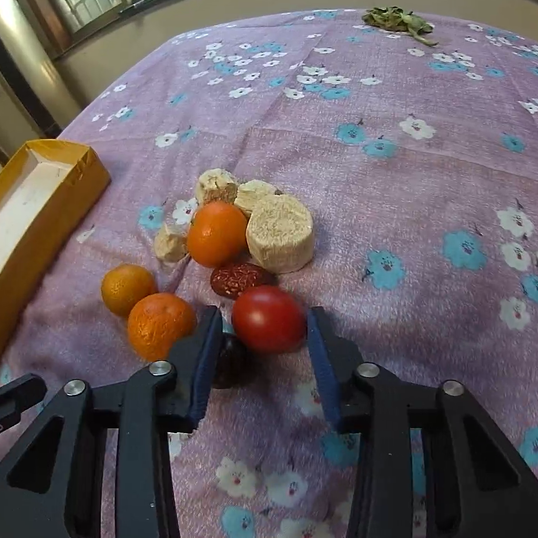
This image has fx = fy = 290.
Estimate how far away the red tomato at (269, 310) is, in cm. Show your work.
Actual size ≈ 2.8 cm
Endpoints: (269, 286), (269, 353)
Size in the image = 353 − 286 = 67 px
Depth = focal length × actual size / size in the image = 290 × 2.8 / 67 = 12.1 cm
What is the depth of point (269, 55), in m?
0.328
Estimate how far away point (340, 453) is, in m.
0.094
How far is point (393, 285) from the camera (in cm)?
12.9
